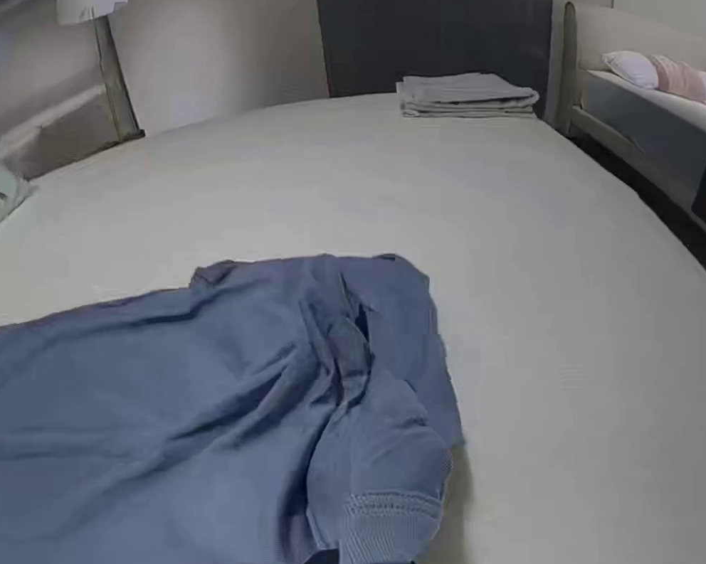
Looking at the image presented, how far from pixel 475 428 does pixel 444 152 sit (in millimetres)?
518

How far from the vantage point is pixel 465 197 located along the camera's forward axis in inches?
19.77

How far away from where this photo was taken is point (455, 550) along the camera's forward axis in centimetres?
17.9

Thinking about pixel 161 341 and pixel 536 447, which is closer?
pixel 536 447

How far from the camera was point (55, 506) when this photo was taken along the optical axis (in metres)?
0.196

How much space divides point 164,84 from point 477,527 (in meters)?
3.040

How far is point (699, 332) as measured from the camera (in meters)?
0.290

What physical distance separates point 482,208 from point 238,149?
531 millimetres

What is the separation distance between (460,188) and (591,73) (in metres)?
2.338

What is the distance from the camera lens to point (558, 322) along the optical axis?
0.312 meters

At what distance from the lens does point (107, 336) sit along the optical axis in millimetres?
338

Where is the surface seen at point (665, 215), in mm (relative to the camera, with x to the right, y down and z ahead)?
(1371, -388, 1464)

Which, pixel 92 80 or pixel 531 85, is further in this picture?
pixel 531 85

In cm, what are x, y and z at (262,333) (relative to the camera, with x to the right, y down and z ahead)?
(-6.9, 3.7, 30.2)

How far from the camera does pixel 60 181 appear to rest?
1041 mm

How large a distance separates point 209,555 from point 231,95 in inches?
112.86

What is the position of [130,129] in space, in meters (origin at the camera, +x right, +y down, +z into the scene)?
(-1.491, -1.115, 2.440)

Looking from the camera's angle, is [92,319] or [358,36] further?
[358,36]

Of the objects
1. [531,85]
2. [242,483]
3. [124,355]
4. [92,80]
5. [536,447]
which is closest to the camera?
[242,483]

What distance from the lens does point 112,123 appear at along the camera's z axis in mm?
2262

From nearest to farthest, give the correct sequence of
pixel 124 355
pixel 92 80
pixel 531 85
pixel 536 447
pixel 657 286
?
pixel 536 447, pixel 124 355, pixel 657 286, pixel 92 80, pixel 531 85

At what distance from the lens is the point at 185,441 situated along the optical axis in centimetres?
22.6

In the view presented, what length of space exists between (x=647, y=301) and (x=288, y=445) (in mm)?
351
